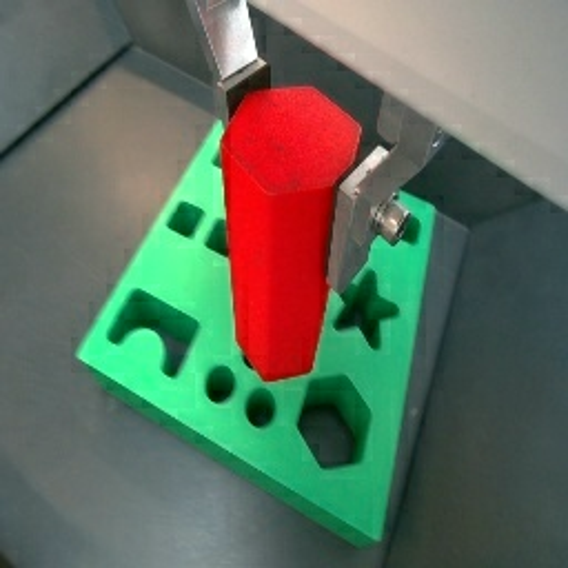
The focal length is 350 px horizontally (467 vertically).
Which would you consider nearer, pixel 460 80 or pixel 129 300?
pixel 460 80

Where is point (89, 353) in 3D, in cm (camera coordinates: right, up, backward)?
(-13.8, -3.9, -25.3)

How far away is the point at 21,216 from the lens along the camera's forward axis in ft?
1.194

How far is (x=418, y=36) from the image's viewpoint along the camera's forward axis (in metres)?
0.066

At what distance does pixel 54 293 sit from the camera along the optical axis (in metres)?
0.328

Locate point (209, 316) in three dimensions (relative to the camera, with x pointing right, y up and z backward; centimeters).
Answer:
(-5.3, -1.9, -27.1)

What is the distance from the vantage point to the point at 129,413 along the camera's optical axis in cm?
28.5

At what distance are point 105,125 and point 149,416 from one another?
296 millimetres

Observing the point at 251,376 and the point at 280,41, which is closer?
the point at 251,376

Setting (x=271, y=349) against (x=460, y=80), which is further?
(x=271, y=349)

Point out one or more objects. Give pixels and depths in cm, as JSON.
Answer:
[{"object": "board", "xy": [156, 396], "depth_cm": 24.3}]

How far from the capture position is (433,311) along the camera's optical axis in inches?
13.34

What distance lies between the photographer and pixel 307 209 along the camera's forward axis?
0.121 metres

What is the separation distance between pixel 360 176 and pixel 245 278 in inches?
2.50

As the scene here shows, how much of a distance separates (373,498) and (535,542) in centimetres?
8.9

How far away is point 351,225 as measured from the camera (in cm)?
11.8

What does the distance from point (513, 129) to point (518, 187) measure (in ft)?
1.130

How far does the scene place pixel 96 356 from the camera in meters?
0.253
